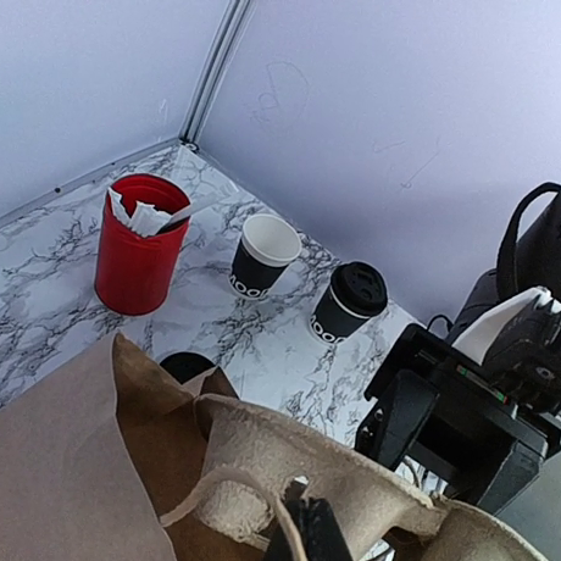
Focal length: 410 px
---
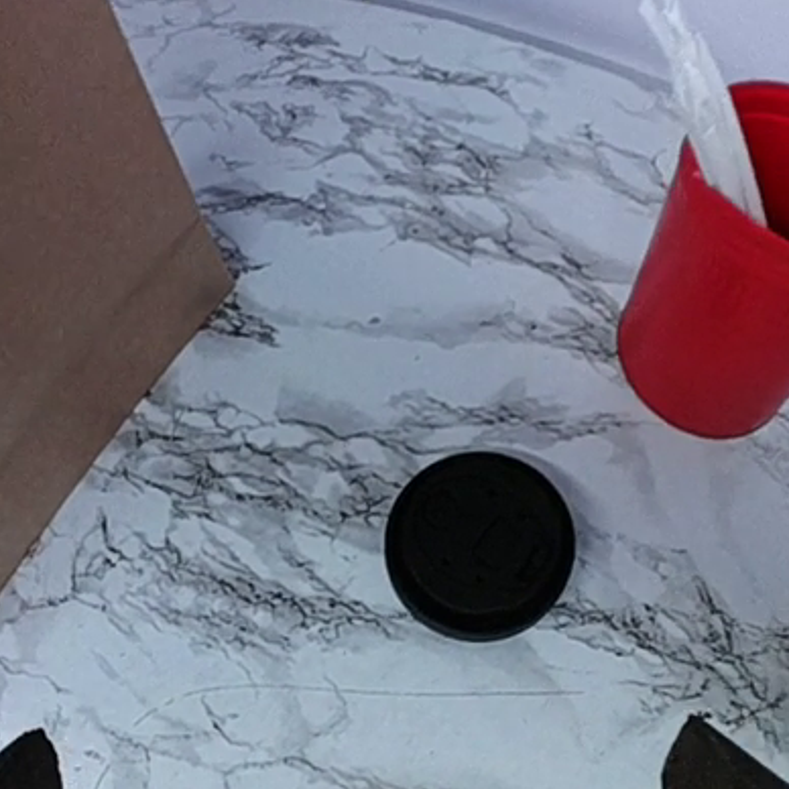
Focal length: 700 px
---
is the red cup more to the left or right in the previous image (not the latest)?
left
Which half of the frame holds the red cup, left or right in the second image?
right
